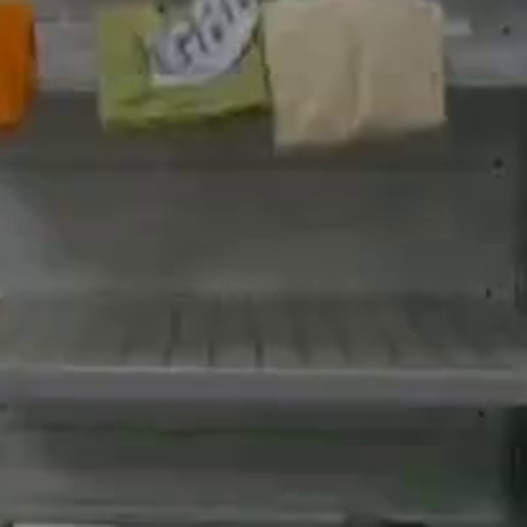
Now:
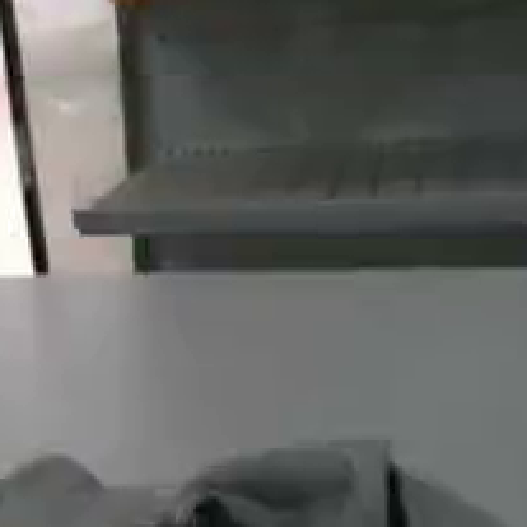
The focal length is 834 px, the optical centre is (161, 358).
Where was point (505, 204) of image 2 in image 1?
[348, 382]
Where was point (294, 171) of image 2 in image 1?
[128, 325]
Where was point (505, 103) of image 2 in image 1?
[342, 261]
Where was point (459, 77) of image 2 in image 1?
[297, 233]
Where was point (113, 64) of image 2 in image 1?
out of view
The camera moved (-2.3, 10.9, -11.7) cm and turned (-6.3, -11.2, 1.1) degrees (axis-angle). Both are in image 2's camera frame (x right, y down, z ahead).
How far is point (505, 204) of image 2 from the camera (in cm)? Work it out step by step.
Match in image 1: (348, 382)
Lens distortion: small
Corrected for the turn = (348, 382) rotated by (6.3, 11.2, -1.1) degrees = (530, 283)
Parallax in y = 283 - 204 = 79 px
Pixels from centre = 283 - 358 = -75 px
Depth = (focal length × move down - pixels from centre × move ahead) / parallax = (834 × 10.9 - (-75) × (-11.7)) / 79 = (9090.6 - 877.5) / 79 = 8213.1 / 79 = 104.0 cm
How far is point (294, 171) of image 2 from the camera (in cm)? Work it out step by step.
Match in image 1: (128, 325)
Lens distortion: small
Corrected for the turn = (128, 325) rotated by (6.3, 11.2, -1.1) degrees = (291, 230)
Parallax in y = 230 - 171 = 59 px
Pixels from centre = 230 - 358 = -128 px
Depth = (focal length × move down - pixels from centre × move ahead) / parallax = (834 × 10.9 - (-128) × (-11.7)) / 59 = (9090.6 - 1497.6) / 59 = 7593 / 59 = 128.7 cm
